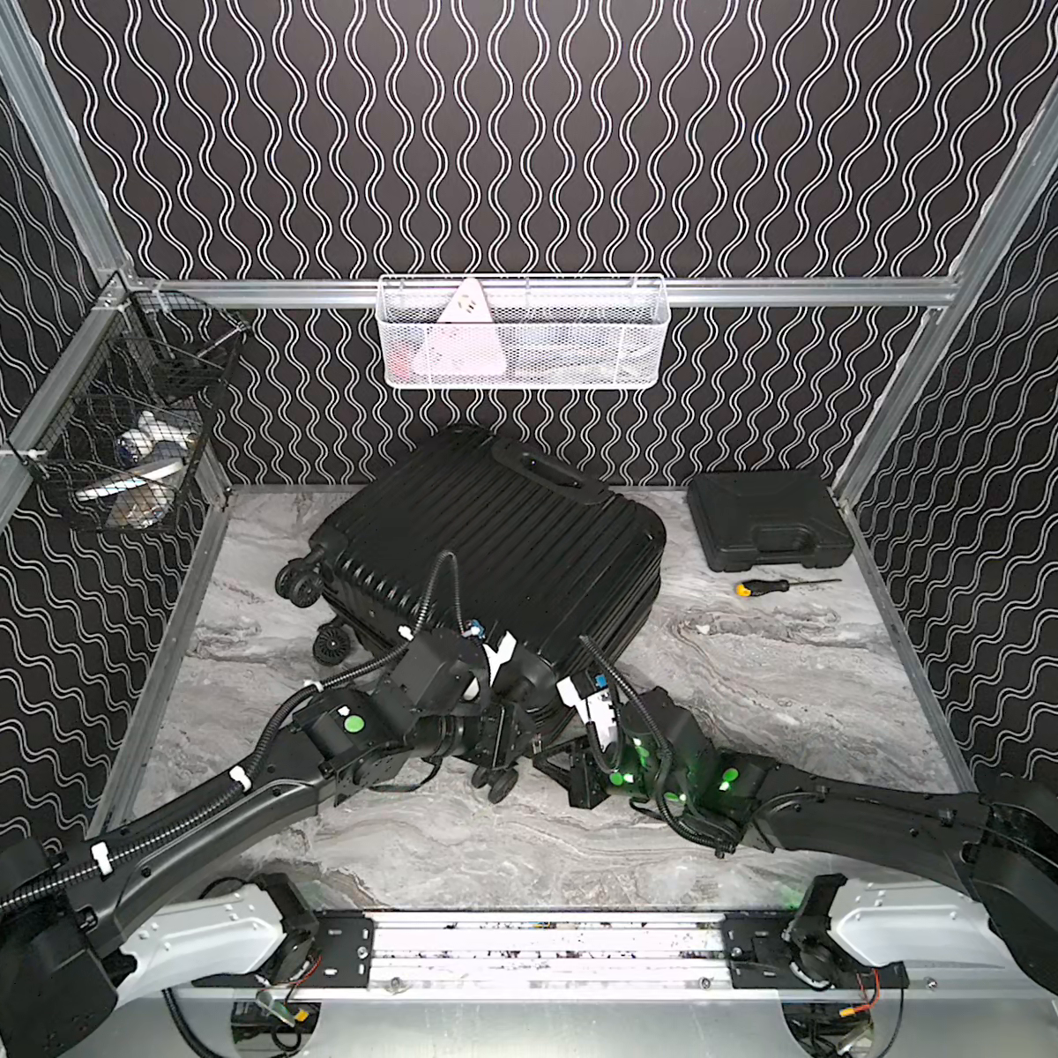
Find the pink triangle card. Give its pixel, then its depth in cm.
(465, 341), 87.5 cm
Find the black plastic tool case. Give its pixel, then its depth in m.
(740, 519), 1.116 m
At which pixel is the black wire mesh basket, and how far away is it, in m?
(114, 449), 0.859 m
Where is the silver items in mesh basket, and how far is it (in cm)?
(147, 456), 86.8 cm
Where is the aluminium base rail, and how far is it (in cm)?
(501, 956), 76.6 cm
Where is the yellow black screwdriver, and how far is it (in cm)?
(743, 588), 106.4 cm
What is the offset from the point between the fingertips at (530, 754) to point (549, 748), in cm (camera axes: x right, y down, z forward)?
2.1, -1.6, -3.0
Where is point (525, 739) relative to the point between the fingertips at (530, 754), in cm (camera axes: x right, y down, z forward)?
-0.8, -3.8, -7.2
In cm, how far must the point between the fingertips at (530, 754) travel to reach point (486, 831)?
13.5
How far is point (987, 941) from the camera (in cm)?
49.8
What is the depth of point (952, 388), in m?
0.99
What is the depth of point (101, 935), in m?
0.41
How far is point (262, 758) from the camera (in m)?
0.49
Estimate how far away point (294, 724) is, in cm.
53.0
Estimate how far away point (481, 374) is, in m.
0.92
